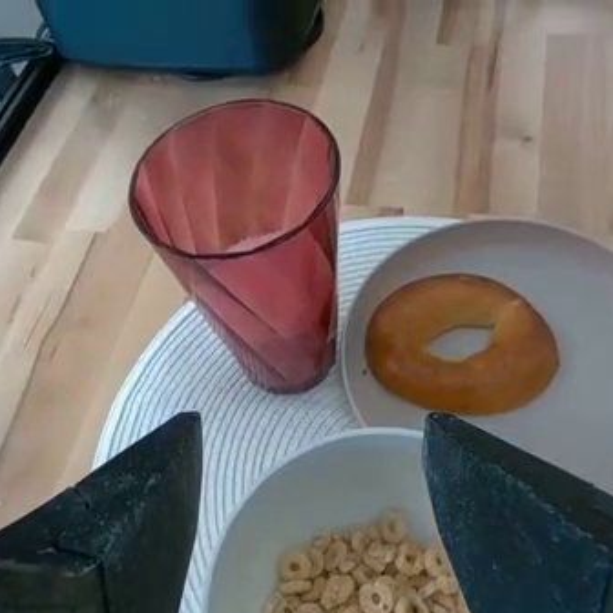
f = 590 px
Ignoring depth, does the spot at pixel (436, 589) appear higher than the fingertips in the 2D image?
No.
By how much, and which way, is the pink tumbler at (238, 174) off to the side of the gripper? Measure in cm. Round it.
2 cm left to line up with the pink tumbler at (238, 174).
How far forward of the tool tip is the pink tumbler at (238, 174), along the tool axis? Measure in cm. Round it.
20 cm from the fingertips.
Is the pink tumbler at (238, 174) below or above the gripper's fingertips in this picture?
In the picture, the pink tumbler at (238, 174) is above the gripper's fingertips.
